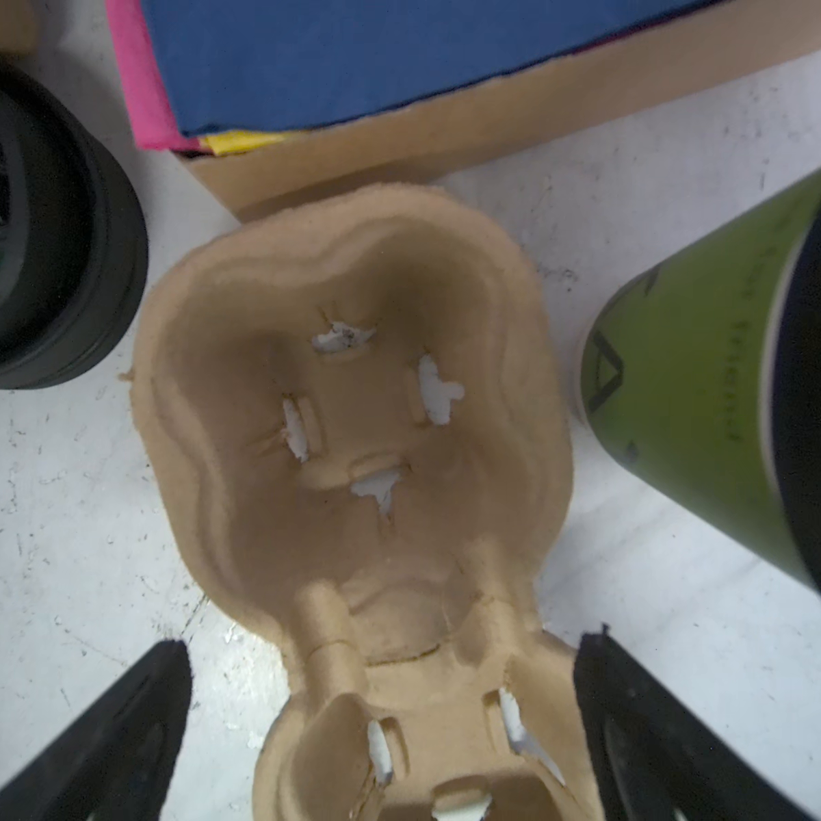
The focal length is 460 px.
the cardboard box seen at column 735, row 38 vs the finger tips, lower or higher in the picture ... higher
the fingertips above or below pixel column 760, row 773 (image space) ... above
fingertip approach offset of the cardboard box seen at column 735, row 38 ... 8.7 centimeters
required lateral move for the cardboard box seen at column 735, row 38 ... right
